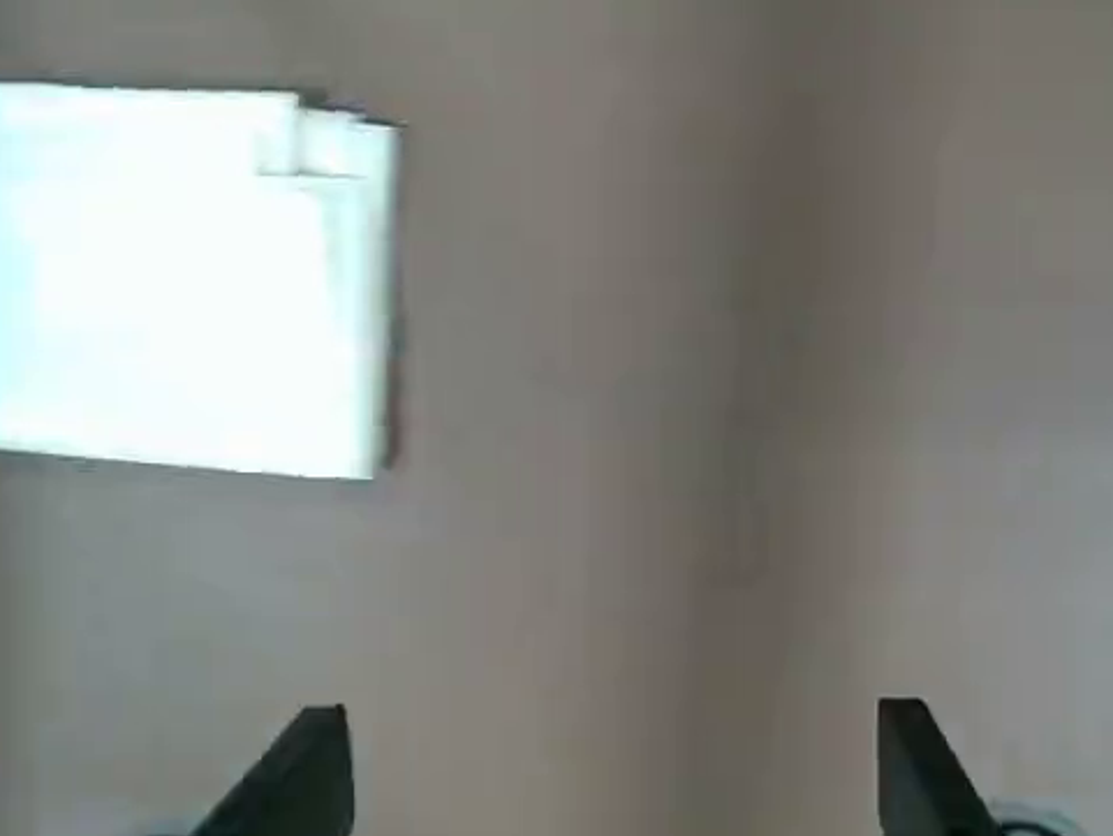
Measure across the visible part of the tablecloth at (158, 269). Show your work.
Physical size: about 26.2 cm
Edges: (151, 462), (166, 90)
Size in pixels = sqrt((166 - 151)^2 + (462 - 90)^2) = 372 px
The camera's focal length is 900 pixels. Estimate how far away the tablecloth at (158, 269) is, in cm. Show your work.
Distance = focal length * physical size / size in pixels = 900 * 26.2 / 372 = 63.4 cm
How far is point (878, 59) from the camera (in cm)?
58.7
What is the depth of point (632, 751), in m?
0.651
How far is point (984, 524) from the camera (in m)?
0.618
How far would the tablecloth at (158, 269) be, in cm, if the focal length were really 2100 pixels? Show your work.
Distance = focal length * physical size / size in pixels = 2100 * 26.2 / 372 = 147.9 cm
